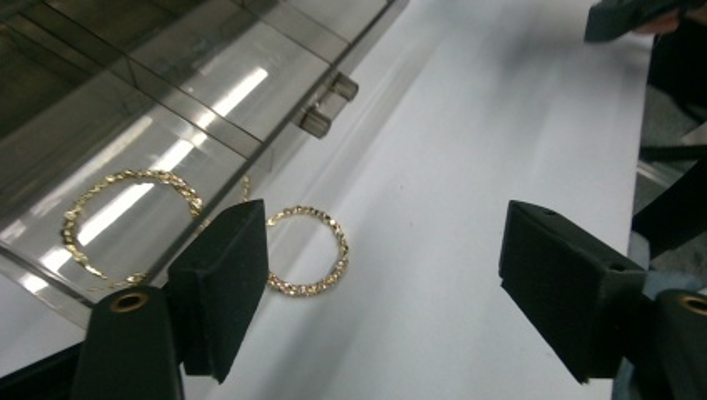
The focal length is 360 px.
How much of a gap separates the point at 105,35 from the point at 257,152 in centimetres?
14.3

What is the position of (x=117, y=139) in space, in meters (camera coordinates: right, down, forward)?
(-0.116, -0.030, 0.177)

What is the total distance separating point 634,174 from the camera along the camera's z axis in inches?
9.57

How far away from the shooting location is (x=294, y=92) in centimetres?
21.5

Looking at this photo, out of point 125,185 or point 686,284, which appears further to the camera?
point 686,284

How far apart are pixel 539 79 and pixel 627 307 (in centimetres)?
24.8

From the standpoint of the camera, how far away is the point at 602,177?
0.235 m

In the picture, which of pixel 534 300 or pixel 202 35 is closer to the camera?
pixel 534 300

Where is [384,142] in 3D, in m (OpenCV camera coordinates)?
(0.018, -0.034, 0.211)

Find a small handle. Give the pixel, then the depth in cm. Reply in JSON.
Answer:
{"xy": [329, 104], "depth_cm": 15.5}

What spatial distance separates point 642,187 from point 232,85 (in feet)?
4.735

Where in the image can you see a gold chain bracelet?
[312, 289]

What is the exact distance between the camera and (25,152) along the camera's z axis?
6.07 inches

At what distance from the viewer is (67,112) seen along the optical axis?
0.558 feet

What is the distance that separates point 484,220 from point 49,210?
8.23 inches

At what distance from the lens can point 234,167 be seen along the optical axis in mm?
184

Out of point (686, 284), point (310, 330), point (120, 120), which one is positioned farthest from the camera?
point (686, 284)

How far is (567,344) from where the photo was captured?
7.2 centimetres

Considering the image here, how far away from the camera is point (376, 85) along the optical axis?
0.759 feet
